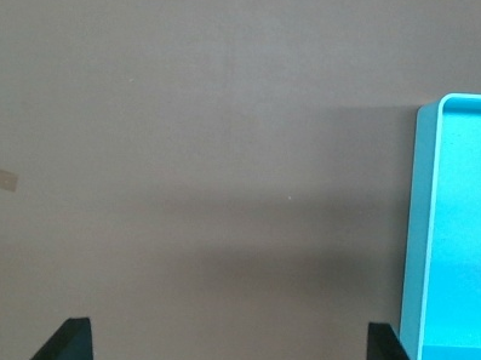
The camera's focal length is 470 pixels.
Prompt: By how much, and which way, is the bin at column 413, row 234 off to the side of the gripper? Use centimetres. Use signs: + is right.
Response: +19

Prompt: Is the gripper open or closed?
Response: The gripper is open, with its two fingers spread well apart.

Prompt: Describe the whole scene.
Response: A mostly bare, greyish-brown surface fills the view, with soft shadows across it and a small tan patch at the left edge. Part of a bright blue, tray-like container with raised sides is visible on the right. Two dark gripper fingertips poke in at the bottom edge.

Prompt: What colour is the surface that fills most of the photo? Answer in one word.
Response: Grey

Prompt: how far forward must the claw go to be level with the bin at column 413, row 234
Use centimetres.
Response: 37

